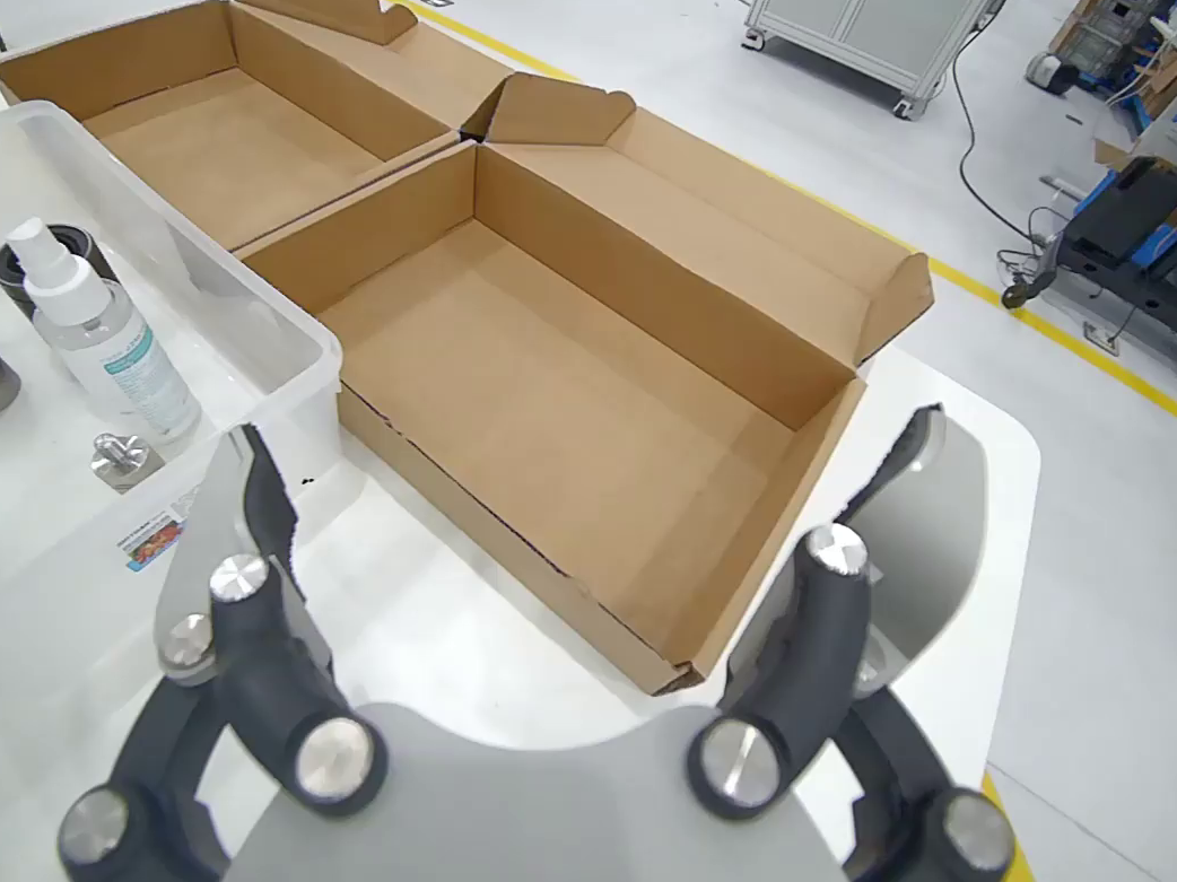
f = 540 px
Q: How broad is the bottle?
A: 0.041 m
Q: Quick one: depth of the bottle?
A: 0.232 m
